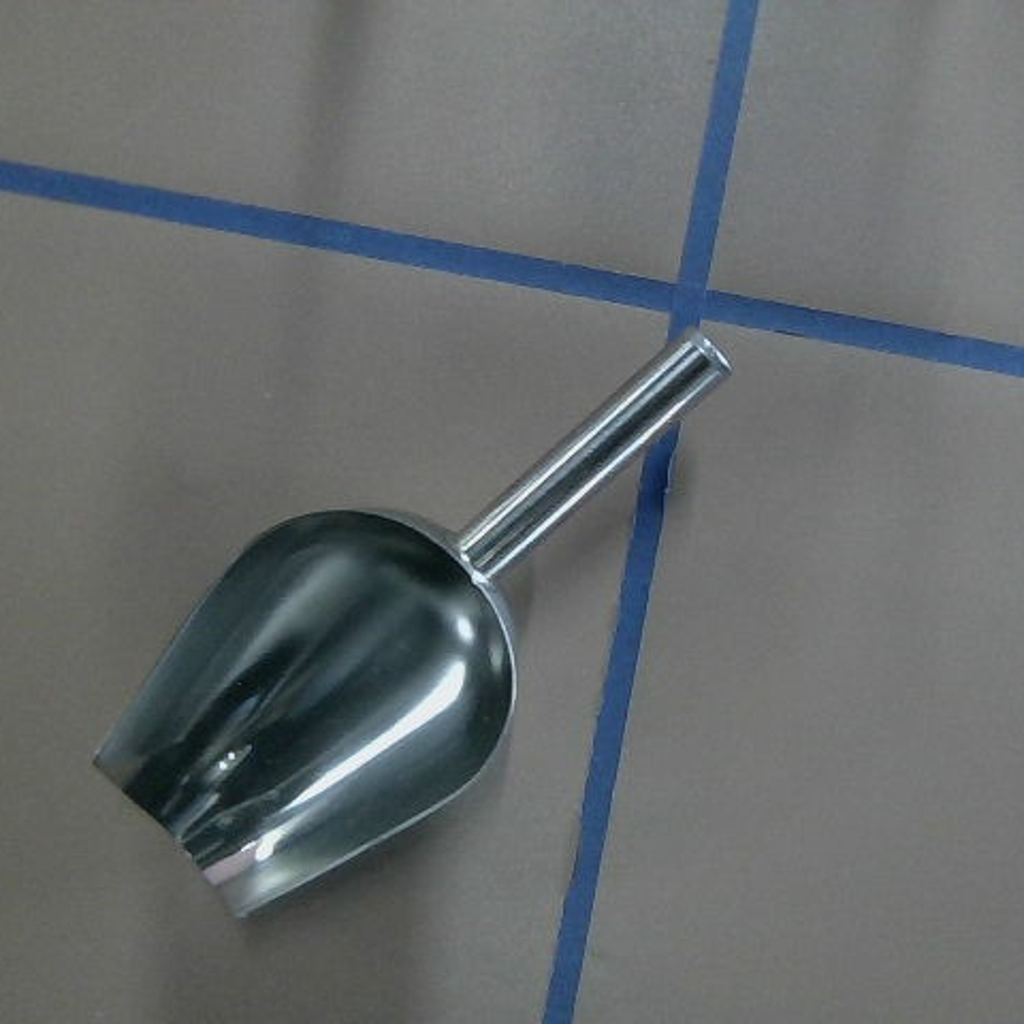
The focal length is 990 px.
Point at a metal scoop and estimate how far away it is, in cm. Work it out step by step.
Position in the image: (321, 696)
Opposite edges: (179, 845), (696, 328)
Size in pixels = √((696 - 179)² + (845 - 328)²) = 731 px
True size ≈ 22.9 cm
Depth = focal length × true size / size in pixels = 990 × 22.9 / 731 = 31.0 cm
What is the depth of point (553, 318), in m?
0.330
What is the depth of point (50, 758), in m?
0.330
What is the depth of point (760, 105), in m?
0.329
